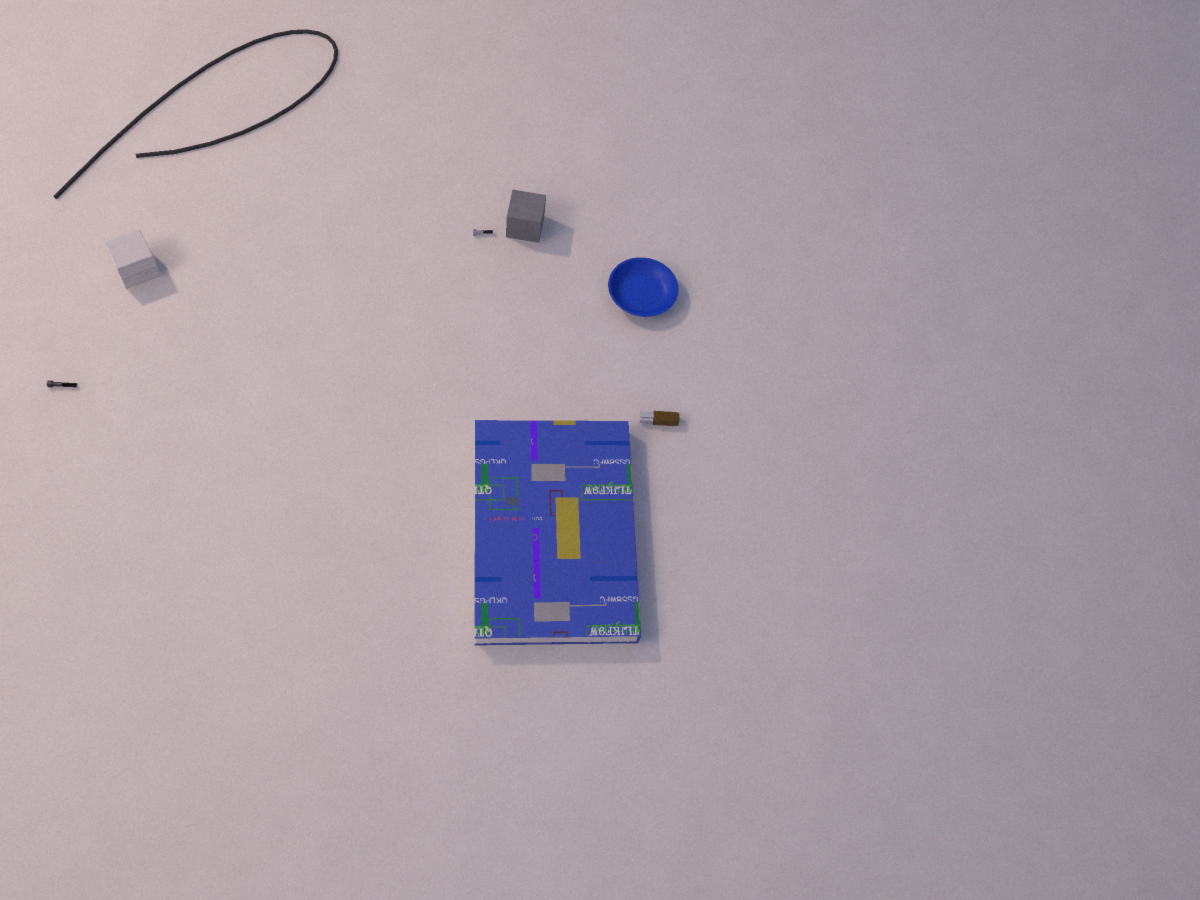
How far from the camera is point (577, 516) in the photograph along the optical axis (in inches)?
51.27

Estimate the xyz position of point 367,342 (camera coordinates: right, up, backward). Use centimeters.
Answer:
(-26.6, 12.3, -140.1)

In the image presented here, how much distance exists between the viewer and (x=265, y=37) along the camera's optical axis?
1.581 m

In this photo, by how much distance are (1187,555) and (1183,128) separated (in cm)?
64.1

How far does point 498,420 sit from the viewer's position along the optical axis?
52.93 inches

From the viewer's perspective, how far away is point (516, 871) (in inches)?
45.71

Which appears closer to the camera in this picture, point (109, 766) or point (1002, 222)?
point (109, 766)

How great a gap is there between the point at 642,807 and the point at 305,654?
0.370 metres

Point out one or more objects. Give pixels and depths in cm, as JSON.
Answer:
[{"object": "bowl", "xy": [643, 287], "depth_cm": 146.4}]

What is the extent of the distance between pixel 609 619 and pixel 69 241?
77.2cm

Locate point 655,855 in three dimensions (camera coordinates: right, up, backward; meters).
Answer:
(0.054, -0.391, -1.179)

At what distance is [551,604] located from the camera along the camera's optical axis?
1.256 m

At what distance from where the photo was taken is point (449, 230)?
4.856ft

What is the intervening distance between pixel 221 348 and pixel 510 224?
36.4 centimetres

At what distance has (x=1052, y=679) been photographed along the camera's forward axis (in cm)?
129.6

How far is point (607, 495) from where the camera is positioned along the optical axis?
1316mm

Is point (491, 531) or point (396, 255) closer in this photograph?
point (491, 531)
